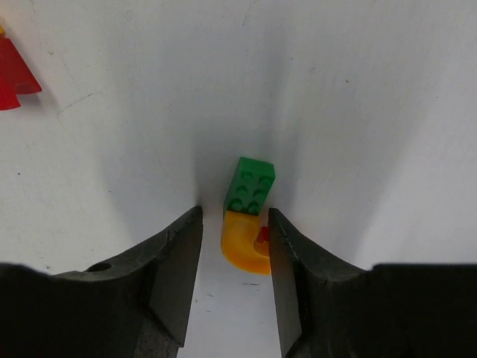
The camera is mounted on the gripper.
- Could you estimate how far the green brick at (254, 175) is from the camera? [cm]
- 12.6 cm
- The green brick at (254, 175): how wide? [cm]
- 1.7 cm
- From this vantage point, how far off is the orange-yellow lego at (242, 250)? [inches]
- 5.7 in
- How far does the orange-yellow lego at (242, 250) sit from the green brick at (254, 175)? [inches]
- 1.6 in
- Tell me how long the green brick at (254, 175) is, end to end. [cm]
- 2.6 cm
